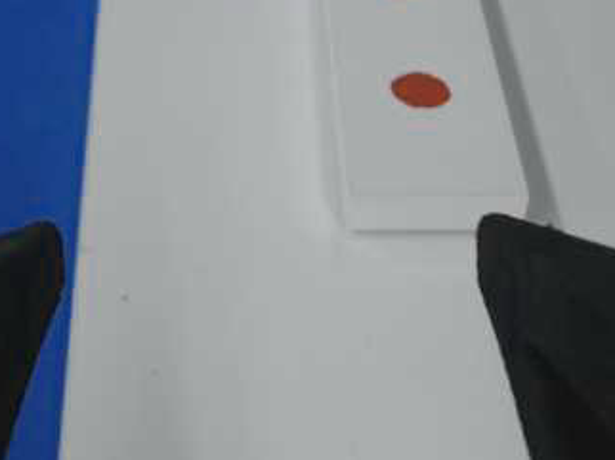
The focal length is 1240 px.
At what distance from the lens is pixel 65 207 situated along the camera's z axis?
379 mm

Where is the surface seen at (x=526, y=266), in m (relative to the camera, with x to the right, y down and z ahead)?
(0.024, 0.004, 0.138)

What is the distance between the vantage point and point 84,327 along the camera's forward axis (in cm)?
34.8

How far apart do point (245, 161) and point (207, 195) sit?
20 mm

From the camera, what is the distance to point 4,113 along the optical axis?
40.8 cm

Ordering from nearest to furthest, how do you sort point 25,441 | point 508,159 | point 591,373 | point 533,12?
1. point 591,373
2. point 25,441
3. point 508,159
4. point 533,12

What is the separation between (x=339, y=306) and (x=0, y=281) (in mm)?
227

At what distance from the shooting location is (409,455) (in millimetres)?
322

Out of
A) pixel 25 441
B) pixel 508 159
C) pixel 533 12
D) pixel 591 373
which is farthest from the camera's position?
pixel 533 12

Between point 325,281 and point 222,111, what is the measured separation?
8.1 centimetres

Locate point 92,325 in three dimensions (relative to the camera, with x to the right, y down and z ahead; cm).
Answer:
(-6.0, 2.7, 34.8)

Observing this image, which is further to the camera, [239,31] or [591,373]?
[239,31]

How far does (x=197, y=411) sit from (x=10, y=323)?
0.196 metres

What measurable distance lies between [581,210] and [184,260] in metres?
0.123

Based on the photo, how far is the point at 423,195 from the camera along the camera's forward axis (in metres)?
0.368

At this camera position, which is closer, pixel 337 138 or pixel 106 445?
pixel 106 445

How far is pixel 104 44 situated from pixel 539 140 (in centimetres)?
15.5

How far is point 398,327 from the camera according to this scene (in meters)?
0.350

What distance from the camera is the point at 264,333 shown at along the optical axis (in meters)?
0.348

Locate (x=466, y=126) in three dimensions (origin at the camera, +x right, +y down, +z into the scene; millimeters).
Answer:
(50, -32, 388)

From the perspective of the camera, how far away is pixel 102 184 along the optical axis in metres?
0.386

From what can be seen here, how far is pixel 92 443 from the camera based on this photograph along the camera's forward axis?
322 mm

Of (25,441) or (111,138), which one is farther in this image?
(111,138)
